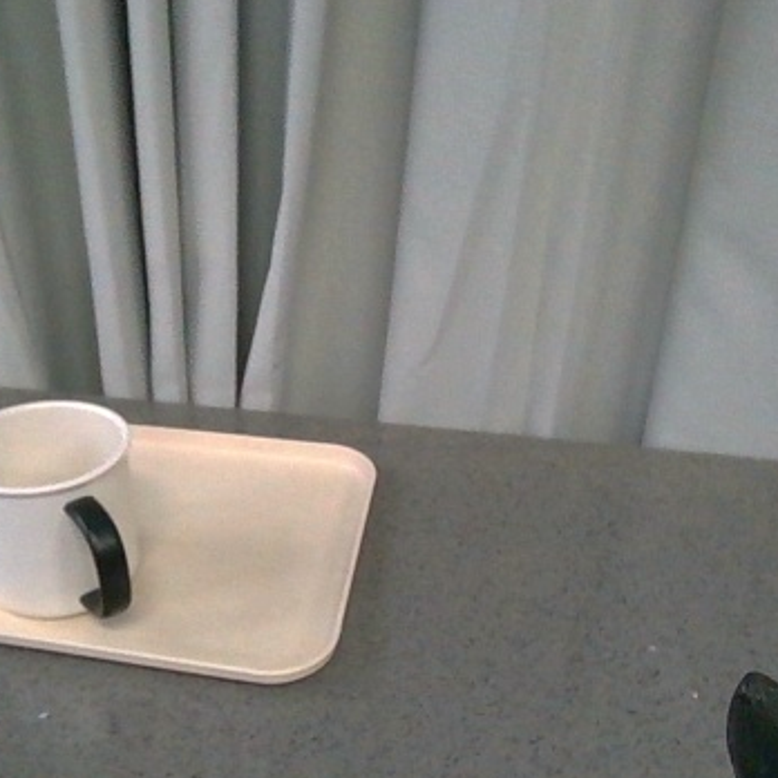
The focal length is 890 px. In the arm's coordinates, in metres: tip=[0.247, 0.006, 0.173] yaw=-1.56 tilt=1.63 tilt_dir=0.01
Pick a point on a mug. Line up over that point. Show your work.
Mug: pixel (43, 466)
Going straight down, the gripper lands: below the image
Offset right in the image ~ -0.151 m
Offset up in the image ~ 0.380 m
Image right, in the arm's axes = (cos(yaw), sin(yaw)) = (cos(-1.56), sin(-1.56)) = (0.011, -1.000)
Image up, in the arm's axes = (-sin(yaw), cos(yaw)) = (1.000, 0.011)
Move = offset right * image right + offset up * image up = -0.151 * (0.011, -1.000) + 0.380 * (1.000, 0.011) = (0.378, 0.155) m
New position = tip + move = (0.247, 0.006) + (0.378, 0.155) = (0.625, 0.161) m
Length of the move = sqrt(0.378**2 + 0.155**2) = 0.409 m
Lined up already (within 0.02 m)? 0.409 >= 0.02, so no
